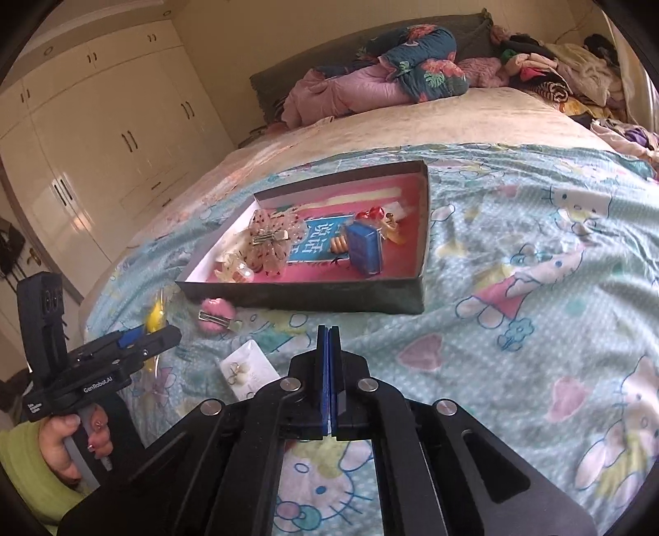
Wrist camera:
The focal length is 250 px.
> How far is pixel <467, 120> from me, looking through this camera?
530 mm
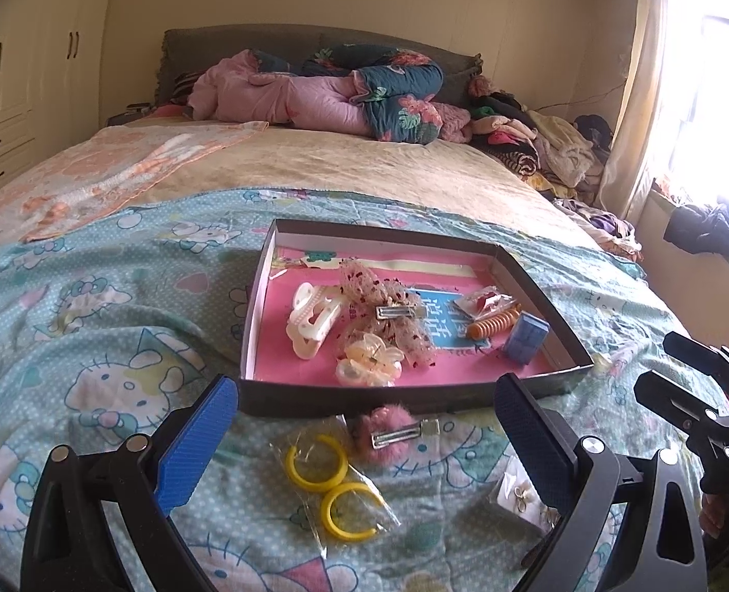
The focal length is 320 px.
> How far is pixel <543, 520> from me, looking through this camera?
150 mm
